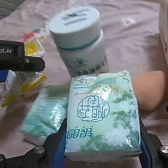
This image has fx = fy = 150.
The bedspread near (129,0) vs the surface at (151,103), which is nearer the lens?
[A] the bedspread near (129,0)
[B] the surface at (151,103)

[B]

What's the 3D distance the bedspread near (129,0) to the tissue pack near (104,118)?
[A] 386 mm
[B] 183 mm

[A]

How far is the tissue pack near (104,118) from where the picture was taken?
[A] 99 mm
[B] 48 mm
[C] 69 mm
[D] 33 mm

[A]

How far is the surface at (90,72) located from the surface at (82,94)?
[A] 57 mm
[B] 38 mm

[B]

whats closer to the camera the surface at (10,108) or the surface at (71,42)
[A] the surface at (71,42)
[B] the surface at (10,108)

[A]

Please report the distance between the lens and the surface at (82,94).
[A] 444 mm
[B] 230 mm
[C] 858 mm
[D] 119 mm

[D]

whats closer to the camera the surface at (90,72) or the surface at (18,28)
[A] the surface at (18,28)
[B] the surface at (90,72)

[B]

From where this photo was taken, how far away is the surface at (27,102)?
[A] 95 mm
[B] 944 mm
[C] 439 mm
[D] 204 mm

[D]

